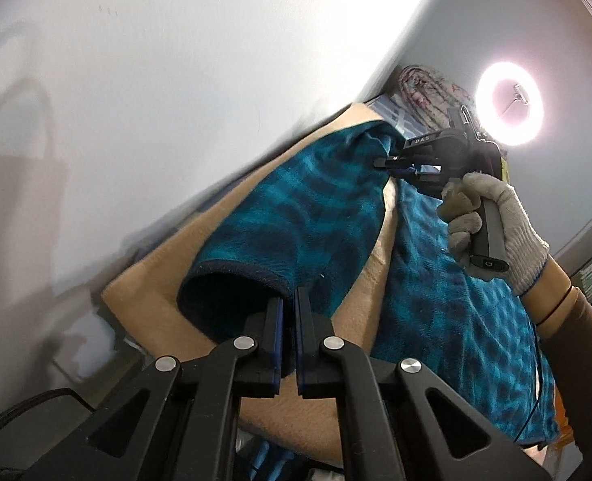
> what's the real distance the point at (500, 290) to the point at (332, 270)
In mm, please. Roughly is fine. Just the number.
434
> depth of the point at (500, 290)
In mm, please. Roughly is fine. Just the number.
388
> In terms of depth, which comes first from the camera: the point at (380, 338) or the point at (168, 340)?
point at (168, 340)
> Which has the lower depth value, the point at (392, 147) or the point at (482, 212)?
point at (482, 212)
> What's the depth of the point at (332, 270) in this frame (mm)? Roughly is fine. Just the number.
213
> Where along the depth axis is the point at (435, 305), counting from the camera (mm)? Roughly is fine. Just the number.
273
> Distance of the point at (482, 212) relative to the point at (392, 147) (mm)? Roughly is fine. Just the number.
280
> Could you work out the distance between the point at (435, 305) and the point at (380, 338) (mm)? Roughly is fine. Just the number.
104
